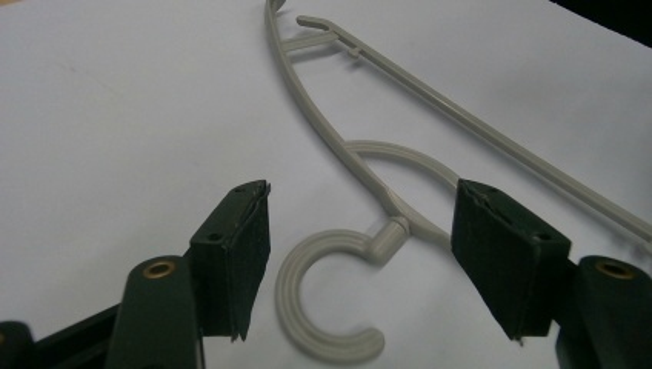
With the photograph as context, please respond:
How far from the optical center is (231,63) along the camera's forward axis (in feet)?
0.82

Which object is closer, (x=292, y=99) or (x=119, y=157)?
(x=119, y=157)

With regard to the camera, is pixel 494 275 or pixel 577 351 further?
pixel 494 275

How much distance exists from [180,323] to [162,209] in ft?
0.46

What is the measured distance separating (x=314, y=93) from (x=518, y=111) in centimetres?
16.3

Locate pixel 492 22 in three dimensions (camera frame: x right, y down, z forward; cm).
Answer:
(17.0, -16.4, 33.6)

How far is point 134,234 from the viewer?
16.9cm

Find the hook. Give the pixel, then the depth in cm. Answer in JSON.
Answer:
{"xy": [289, 289], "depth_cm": 16.1}

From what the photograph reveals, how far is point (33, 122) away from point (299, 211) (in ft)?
0.56

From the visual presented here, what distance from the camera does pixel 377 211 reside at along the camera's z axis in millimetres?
194

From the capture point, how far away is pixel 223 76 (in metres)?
0.24

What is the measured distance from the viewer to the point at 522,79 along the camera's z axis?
287 millimetres

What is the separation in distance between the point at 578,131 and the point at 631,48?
17.0 centimetres

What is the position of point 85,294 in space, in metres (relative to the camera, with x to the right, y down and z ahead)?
(-0.109, 0.051, 0.150)

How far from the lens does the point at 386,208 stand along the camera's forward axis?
192 millimetres

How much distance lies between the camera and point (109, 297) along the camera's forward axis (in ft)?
0.50

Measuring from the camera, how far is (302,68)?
258 mm

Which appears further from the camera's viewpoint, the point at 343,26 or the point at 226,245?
the point at 343,26
